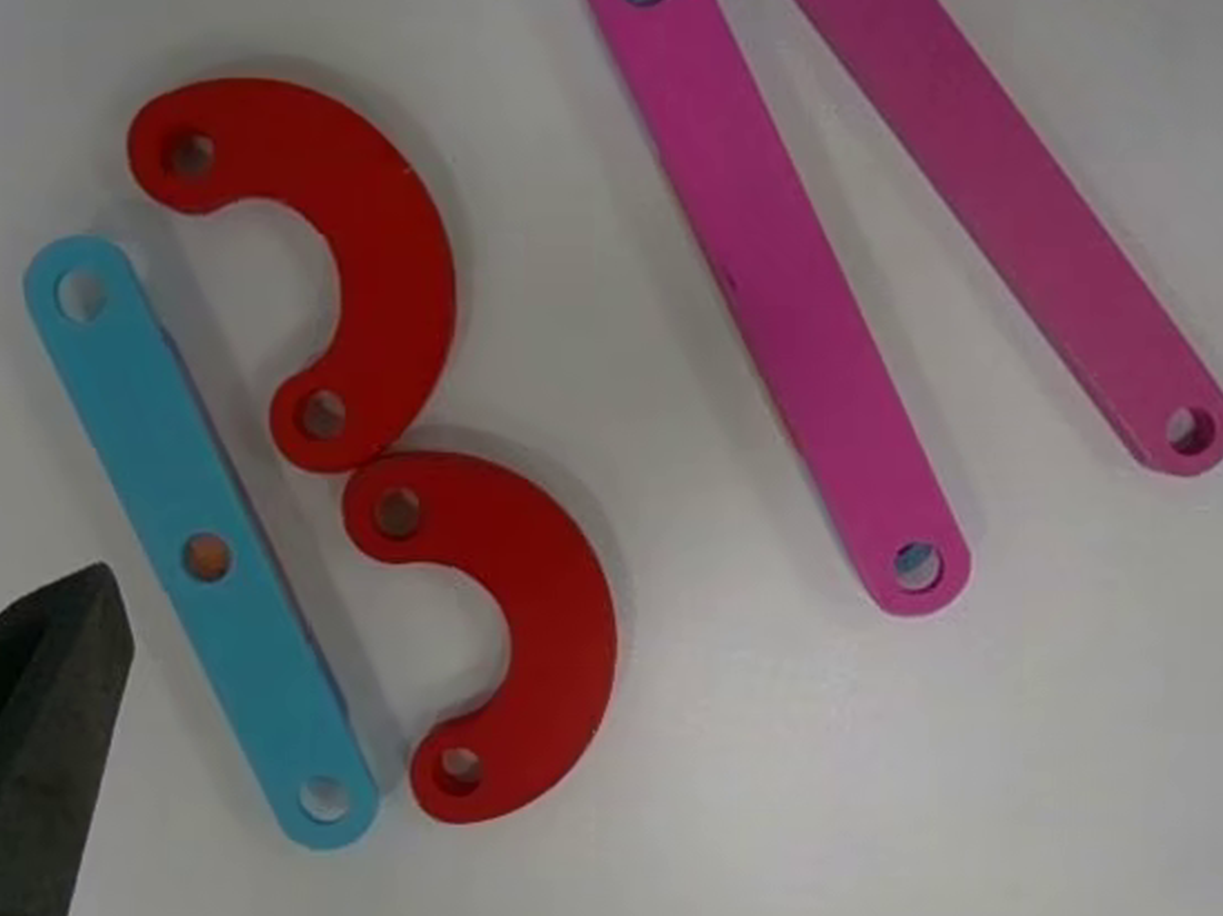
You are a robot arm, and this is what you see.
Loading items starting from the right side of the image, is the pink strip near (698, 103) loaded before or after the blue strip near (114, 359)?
before

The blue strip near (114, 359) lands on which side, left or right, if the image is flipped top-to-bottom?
left

